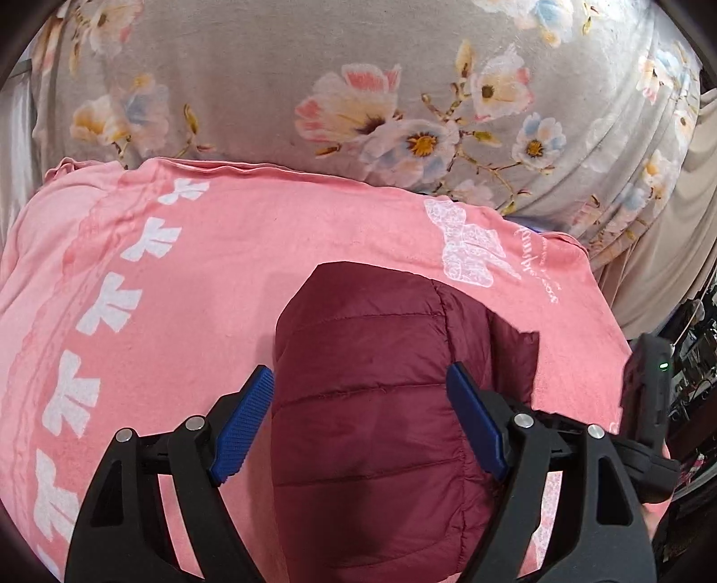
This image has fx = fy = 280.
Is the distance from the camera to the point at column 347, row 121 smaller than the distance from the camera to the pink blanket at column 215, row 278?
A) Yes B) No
B
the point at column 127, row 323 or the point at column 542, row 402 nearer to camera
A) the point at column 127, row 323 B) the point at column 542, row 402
A
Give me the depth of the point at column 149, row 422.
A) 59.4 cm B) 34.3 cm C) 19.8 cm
C
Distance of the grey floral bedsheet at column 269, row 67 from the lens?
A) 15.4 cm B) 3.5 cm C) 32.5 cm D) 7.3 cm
C
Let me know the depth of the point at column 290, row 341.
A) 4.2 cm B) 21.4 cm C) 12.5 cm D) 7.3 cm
B
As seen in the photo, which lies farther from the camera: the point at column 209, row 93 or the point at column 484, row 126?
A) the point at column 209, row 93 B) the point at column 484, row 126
B
